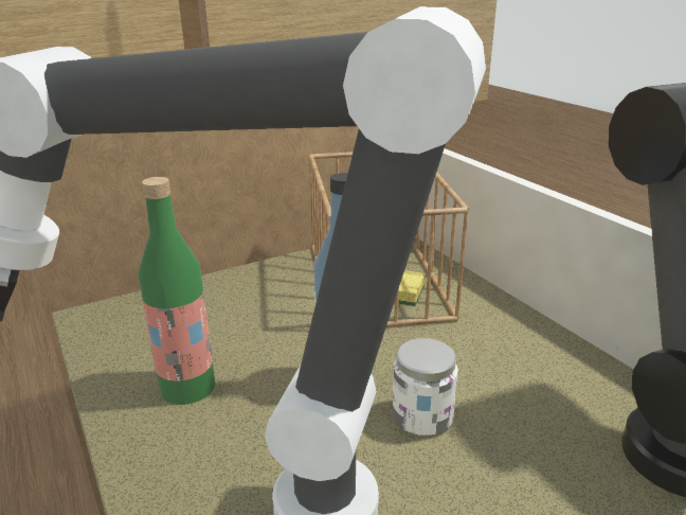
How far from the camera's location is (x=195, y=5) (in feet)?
8.192

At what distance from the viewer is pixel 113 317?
1.008 metres

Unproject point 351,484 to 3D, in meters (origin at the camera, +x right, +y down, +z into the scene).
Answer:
(0.009, 0.230, 0.610)

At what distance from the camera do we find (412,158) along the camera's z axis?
16.68 inches

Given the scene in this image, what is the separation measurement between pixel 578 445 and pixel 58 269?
2.985 feet

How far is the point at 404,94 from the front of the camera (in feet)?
1.277

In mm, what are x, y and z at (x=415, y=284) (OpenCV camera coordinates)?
(125, 47, 1043)

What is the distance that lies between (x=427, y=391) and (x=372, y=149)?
0.378 m

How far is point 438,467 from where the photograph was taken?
705 millimetres

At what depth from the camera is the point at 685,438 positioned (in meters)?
0.635

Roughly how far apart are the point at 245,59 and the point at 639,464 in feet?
1.997

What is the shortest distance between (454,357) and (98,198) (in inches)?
28.18

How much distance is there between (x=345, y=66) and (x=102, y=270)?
878 mm

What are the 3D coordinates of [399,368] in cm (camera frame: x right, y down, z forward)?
(6.9, 13.4, 73.2)

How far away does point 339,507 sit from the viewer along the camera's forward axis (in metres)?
0.606

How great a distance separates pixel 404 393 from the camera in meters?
0.730

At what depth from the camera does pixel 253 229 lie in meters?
1.276
